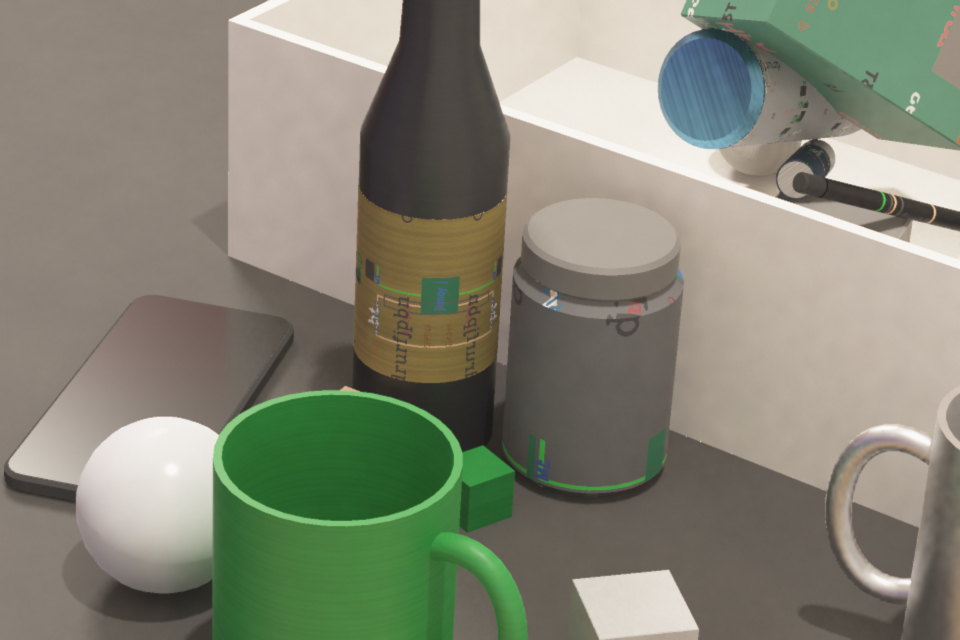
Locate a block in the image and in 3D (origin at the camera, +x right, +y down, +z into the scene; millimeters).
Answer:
[485,489], at (2, 67, 1059)

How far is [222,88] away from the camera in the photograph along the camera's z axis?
1.41m

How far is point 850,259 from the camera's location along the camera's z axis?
1051mm

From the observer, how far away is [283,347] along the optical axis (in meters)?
1.17

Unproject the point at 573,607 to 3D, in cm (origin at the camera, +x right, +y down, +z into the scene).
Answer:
(3.4, 10.5, 97.8)

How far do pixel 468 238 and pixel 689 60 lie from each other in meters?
0.17

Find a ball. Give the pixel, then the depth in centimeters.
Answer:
(151, 505), 97.7 centimeters

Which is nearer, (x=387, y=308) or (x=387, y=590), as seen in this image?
(x=387, y=590)

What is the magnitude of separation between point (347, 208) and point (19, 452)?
7.87 inches

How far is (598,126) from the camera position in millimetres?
1388

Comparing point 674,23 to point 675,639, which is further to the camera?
point 674,23

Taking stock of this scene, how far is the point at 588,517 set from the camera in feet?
3.54

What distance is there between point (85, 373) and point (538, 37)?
0.39 meters

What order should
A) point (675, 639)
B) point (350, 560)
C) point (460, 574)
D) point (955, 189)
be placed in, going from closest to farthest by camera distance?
point (350, 560) → point (675, 639) → point (460, 574) → point (955, 189)

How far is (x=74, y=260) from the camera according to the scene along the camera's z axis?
1.24 metres

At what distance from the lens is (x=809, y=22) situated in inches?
44.61

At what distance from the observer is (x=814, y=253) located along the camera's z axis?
3.477ft

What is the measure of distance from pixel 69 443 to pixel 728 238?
28.1 centimetres

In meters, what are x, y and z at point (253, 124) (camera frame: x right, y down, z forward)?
(-0.103, -0.089, 1.210)
